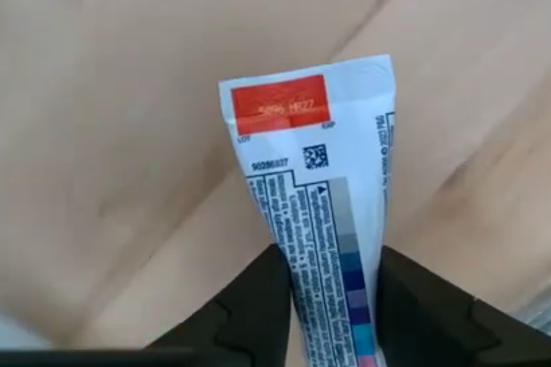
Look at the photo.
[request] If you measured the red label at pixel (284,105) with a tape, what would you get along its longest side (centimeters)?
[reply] Approximately 1.8 cm.
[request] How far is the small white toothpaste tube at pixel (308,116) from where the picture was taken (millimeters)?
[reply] It's roughly 87 mm from the lens.
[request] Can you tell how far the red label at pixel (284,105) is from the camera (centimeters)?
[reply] The depth is 8.7 cm.
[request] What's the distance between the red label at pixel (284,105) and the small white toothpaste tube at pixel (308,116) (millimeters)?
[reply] Straight line: 5 mm.
